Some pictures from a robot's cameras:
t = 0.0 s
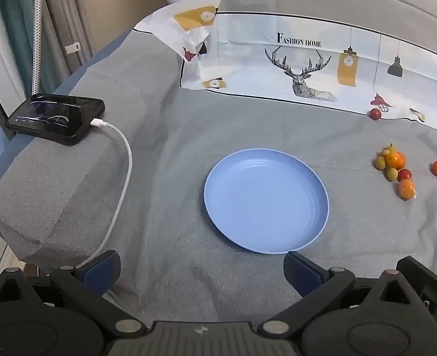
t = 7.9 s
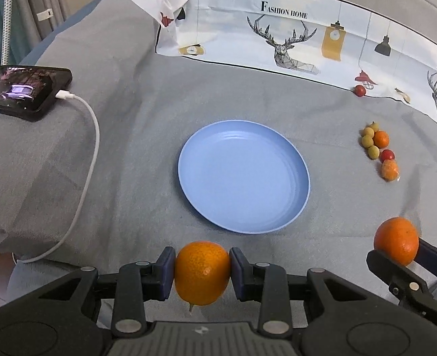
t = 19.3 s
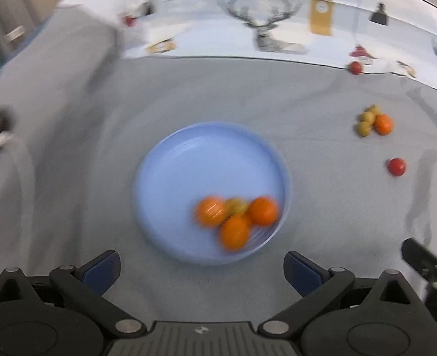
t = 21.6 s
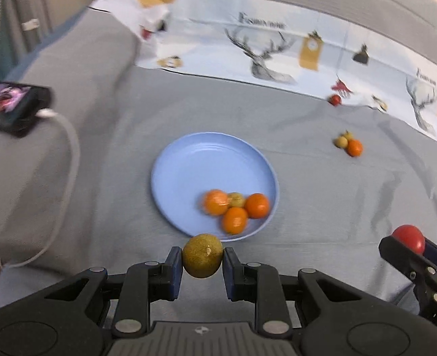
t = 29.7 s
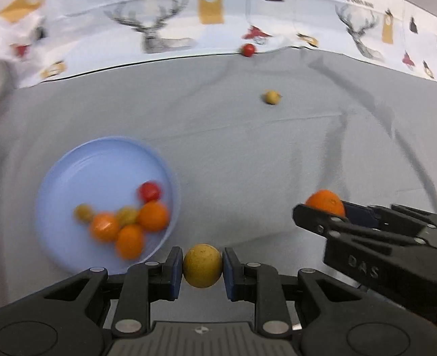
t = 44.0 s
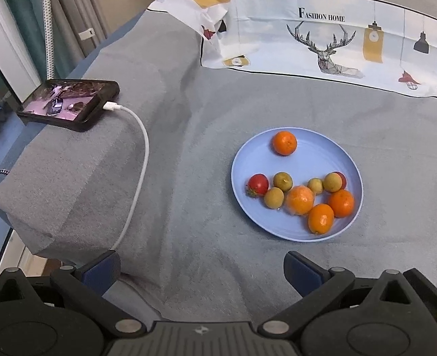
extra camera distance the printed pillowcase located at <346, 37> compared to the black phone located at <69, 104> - 286 millimetres
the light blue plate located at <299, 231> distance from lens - 312 millimetres
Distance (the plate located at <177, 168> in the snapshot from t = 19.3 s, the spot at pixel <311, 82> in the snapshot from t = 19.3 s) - 313 millimetres
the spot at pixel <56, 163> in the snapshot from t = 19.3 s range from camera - 271 millimetres
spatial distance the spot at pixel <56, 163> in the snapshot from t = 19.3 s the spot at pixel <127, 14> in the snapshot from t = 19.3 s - 368 millimetres
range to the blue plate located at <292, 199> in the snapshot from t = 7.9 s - 360 millimetres
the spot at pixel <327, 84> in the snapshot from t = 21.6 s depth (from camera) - 633 millimetres
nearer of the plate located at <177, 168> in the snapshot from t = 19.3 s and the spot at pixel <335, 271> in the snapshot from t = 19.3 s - the spot at pixel <335, 271> in the snapshot from t = 19.3 s
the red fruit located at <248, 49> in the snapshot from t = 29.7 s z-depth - 486 millimetres
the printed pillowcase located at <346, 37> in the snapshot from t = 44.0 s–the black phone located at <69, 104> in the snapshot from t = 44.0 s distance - 665 millimetres
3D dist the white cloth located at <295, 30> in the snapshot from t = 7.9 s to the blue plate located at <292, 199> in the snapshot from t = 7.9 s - 497 millimetres
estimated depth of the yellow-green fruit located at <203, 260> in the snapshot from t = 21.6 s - 134 millimetres
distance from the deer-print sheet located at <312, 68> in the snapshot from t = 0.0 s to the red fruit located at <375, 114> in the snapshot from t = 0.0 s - 224 millimetres
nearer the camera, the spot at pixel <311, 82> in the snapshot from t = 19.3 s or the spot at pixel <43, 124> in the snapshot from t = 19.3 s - the spot at pixel <43, 124> in the snapshot from t = 19.3 s
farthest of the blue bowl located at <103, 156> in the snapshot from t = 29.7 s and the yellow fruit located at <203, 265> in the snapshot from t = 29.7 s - the blue bowl
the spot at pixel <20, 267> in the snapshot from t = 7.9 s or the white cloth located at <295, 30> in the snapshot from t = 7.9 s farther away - the white cloth located at <295, 30> in the snapshot from t = 7.9 s
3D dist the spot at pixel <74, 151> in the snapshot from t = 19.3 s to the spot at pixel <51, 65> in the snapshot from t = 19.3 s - 134 millimetres
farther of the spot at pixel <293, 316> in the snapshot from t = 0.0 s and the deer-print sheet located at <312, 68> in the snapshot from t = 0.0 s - the deer-print sheet located at <312, 68> in the snapshot from t = 0.0 s
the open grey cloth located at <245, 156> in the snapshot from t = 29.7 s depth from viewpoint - 378 millimetres
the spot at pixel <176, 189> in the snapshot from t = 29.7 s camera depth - 315 millimetres
